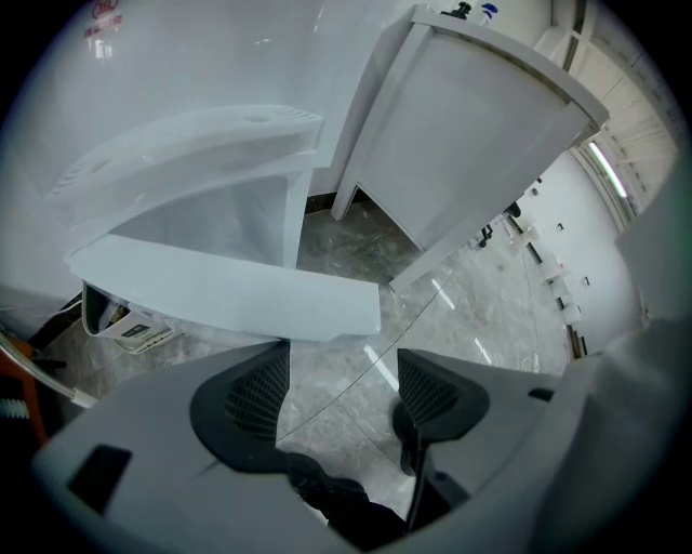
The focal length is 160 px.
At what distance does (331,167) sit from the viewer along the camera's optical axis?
20.80 inches

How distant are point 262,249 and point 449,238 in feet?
1.71

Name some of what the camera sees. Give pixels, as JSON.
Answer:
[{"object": "white partition", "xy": [475, 119]}]

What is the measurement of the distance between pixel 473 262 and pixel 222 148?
138.0cm

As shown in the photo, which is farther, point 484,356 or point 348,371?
point 484,356

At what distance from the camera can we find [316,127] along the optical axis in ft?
0.39

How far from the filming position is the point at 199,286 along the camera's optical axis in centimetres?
6.4

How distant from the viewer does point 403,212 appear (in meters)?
0.51

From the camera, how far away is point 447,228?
0.42 m

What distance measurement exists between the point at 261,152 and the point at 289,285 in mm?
110

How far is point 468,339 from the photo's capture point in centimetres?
66.1

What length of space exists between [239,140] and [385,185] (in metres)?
0.52

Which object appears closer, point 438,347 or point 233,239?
point 233,239

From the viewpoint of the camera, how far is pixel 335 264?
1.980 feet

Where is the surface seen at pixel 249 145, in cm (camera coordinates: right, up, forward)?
(-7.0, 9.1, 8.8)

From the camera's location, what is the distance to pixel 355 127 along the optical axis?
424mm

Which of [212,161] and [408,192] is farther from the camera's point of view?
[408,192]

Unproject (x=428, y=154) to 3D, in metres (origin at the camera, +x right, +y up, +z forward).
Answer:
(0.217, 0.317, 0.354)
